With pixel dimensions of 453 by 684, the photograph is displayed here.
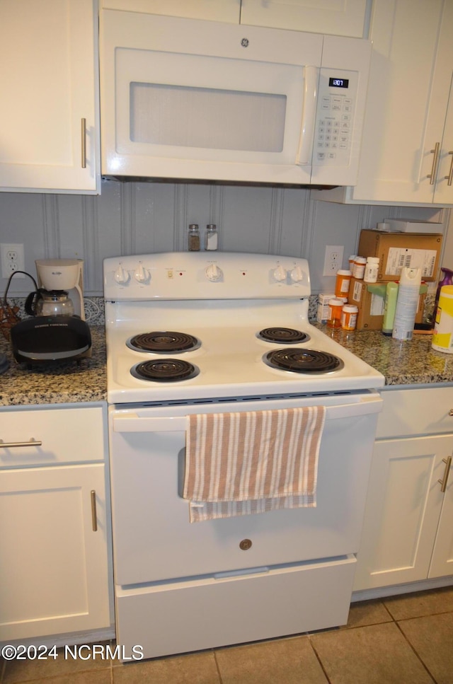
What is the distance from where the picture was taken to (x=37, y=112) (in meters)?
1.41

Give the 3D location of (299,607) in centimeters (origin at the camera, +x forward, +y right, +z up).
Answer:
(165, 23, -84)

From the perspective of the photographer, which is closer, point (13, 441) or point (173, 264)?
point (13, 441)

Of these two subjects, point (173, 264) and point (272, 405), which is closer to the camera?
point (272, 405)

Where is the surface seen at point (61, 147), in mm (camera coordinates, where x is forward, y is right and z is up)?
(1449, -456, 540)

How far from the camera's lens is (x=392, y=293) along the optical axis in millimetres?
1894

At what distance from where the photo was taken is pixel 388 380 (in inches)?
60.9

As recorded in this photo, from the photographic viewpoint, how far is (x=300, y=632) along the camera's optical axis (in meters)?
1.71

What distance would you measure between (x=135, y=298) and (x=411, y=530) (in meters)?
1.23

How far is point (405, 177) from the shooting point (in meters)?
1.74

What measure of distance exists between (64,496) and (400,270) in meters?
1.42

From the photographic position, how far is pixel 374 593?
6.12 feet

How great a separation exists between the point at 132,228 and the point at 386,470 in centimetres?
120

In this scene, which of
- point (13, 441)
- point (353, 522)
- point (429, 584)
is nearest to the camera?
point (13, 441)

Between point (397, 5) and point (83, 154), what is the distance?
103 cm

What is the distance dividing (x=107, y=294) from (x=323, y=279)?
866 millimetres

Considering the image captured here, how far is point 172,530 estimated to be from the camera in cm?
145

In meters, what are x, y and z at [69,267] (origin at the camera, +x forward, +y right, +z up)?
(1.65, -0.50, 0.23)

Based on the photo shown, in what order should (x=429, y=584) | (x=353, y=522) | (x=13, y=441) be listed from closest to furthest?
1. (x=13, y=441)
2. (x=353, y=522)
3. (x=429, y=584)

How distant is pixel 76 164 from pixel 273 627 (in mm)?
1522

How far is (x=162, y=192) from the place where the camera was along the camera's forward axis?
73.5 inches

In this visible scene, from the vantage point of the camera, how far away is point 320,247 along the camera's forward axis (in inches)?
81.6
